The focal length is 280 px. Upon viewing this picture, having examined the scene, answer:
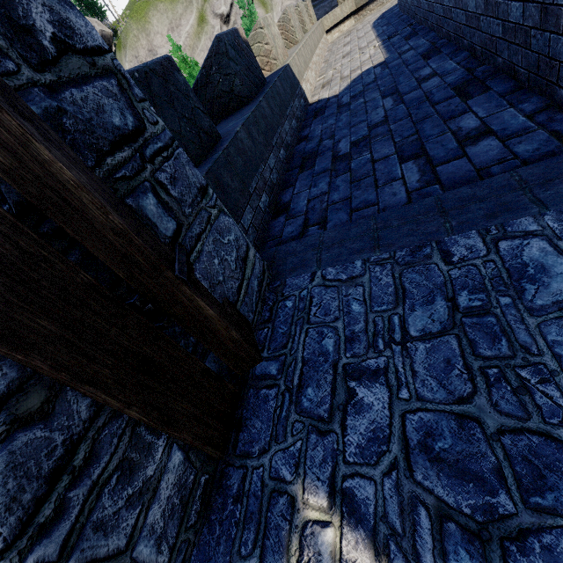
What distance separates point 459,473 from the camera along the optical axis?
1.18 meters

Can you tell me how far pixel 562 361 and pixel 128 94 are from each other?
8.83ft

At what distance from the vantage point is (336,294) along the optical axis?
2.23 m

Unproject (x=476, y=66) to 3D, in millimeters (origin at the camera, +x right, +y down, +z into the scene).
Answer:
(2751, -3037, 3975)

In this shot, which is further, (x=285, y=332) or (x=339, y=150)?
(x=339, y=150)

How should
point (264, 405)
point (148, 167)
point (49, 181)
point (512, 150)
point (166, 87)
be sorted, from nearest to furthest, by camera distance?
point (49, 181)
point (148, 167)
point (264, 405)
point (512, 150)
point (166, 87)

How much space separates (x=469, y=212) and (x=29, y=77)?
270cm

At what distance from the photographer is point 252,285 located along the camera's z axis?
245 centimetres

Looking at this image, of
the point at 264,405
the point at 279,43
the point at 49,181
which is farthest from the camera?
the point at 279,43

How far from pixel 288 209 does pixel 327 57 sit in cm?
1133

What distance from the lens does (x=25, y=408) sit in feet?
3.24

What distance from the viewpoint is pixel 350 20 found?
14.9m

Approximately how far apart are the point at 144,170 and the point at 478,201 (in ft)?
7.80

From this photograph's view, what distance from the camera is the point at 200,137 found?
10.7 ft

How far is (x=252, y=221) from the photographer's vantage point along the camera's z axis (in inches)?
133

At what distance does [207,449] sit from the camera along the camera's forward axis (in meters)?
1.61

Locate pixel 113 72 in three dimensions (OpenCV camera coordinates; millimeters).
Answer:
(-981, -1223, 1647)

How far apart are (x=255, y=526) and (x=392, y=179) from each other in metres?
3.14

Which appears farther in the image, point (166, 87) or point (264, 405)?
point (166, 87)

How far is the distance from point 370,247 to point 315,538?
1.93 meters

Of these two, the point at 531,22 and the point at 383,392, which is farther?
the point at 531,22

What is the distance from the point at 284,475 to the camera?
1512mm

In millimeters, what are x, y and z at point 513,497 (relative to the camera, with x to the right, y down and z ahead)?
(880, 820, 1068)
